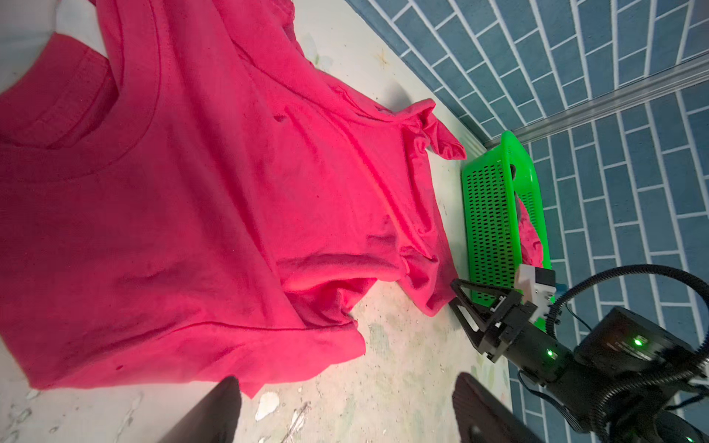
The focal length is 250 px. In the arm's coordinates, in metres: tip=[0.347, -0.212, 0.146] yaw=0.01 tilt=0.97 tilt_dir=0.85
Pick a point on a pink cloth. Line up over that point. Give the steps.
Pink cloth: pixel (218, 192)
Spot straight below the gripper: (225, 343)
Error right in the picture ≈ -0.015 m
Error up in the picture ≈ 0.103 m
Picture right, in the arm's axes = (cos(yaw), sin(yaw)) = (cos(0.01), sin(0.01)) = (1.000, 0.010)
Picture up, in the arm's axes = (-sin(yaw), cos(yaw)) = (-0.010, 1.000)
Move = error right × picture right + error up × picture up = -0.015 × (1.000, 0.010) + 0.103 × (-0.010, 1.000) = (-0.016, 0.103) m
New position = tip + move = (0.347, -0.212) + (-0.016, 0.103) = (0.331, -0.109) m
Length of the move = √((-0.016)² + 0.103²) = 0.104 m
Lined up to begin with (within 0.02 m)? 0.104 ≥ 0.02, so no
